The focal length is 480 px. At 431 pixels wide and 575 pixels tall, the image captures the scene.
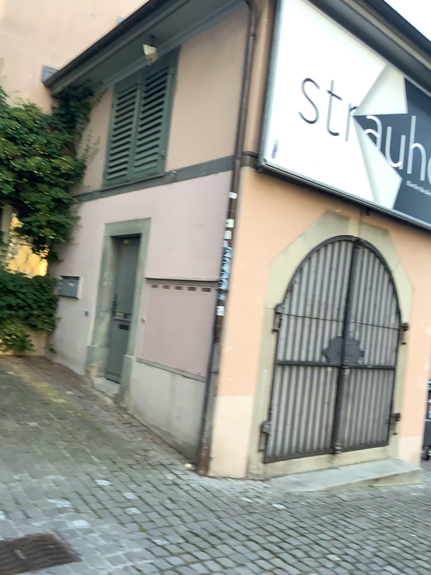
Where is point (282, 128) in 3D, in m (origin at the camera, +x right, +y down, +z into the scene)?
(0.66, -1.47, 4.60)

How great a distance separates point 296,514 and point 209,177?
124 inches

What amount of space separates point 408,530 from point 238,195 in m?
3.26

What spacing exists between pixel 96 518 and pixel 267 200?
3.18m

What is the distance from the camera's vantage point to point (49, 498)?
3.19 m

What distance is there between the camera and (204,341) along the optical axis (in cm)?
456

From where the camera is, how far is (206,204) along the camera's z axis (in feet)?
15.6

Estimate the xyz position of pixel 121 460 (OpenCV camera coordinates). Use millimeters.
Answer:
(-810, 1552, 4141)

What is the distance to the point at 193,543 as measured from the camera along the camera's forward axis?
294cm

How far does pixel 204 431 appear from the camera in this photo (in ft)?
14.5

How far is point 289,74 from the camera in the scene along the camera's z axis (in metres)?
4.61

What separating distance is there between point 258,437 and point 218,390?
0.89m

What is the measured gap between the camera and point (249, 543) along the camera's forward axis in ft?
10.2

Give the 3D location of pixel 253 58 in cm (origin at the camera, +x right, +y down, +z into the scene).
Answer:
(37, -213, 457)

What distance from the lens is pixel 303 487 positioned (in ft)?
15.2

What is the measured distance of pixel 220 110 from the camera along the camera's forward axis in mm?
4945

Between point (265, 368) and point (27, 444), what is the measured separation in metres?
2.36
